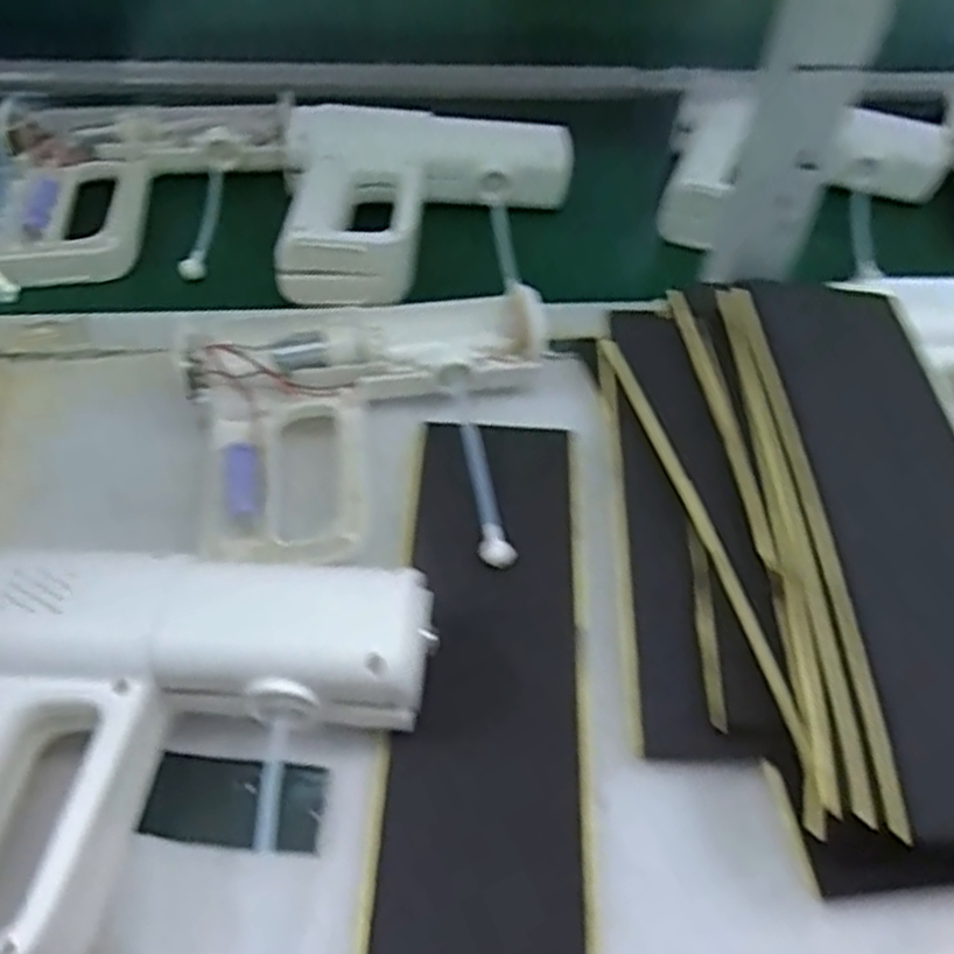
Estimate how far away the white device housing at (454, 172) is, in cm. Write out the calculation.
Opposite edges: (286, 181), (571, 181)
Real size ≈ 20.9 cm
Size in the image = 571 − 286 = 285 px
Focal length ≈ 890 px
Distance = focal length × real size / size in the image = 890 × 20.9 / 285 = 65.3 cm
